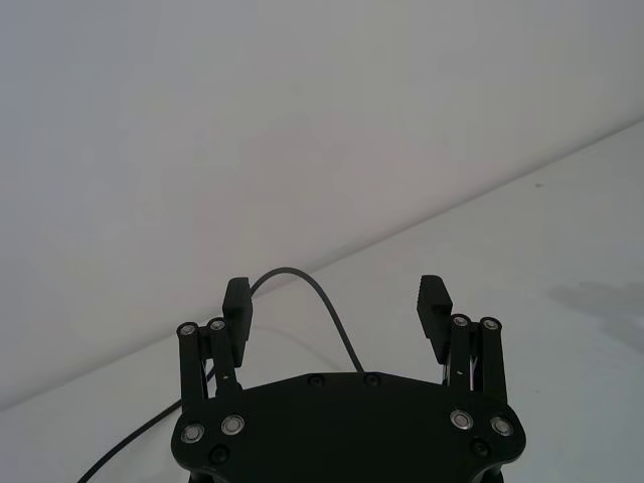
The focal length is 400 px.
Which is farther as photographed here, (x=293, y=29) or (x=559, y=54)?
(x=559, y=54)

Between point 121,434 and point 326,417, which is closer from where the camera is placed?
point 326,417

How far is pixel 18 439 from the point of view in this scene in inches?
14.28

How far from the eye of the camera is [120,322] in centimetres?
39.9

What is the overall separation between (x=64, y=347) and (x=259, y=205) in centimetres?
23.6

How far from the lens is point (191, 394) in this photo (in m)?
0.125

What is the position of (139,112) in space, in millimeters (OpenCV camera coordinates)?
(-157, -113, 340)

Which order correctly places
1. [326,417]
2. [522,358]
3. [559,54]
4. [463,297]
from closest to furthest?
[326,417], [522,358], [463,297], [559,54]

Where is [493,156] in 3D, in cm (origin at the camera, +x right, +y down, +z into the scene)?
(23.9, -12.0, 54.6)

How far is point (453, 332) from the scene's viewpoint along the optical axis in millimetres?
145

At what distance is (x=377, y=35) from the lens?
0.390 meters

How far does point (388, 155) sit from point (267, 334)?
247mm

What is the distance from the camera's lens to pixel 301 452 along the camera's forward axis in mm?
95

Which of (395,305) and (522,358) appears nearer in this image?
(522,358)

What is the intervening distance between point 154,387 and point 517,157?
1.794ft

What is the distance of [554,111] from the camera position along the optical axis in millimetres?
550

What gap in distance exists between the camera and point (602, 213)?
17.14 inches

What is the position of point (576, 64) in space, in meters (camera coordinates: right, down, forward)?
(0.342, -0.239, 0.525)

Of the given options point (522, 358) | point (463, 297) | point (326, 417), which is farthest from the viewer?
point (463, 297)

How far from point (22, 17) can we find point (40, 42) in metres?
0.017

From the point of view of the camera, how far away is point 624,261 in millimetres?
360

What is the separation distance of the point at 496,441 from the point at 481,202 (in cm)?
47.1

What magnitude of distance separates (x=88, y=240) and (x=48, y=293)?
0.059 m
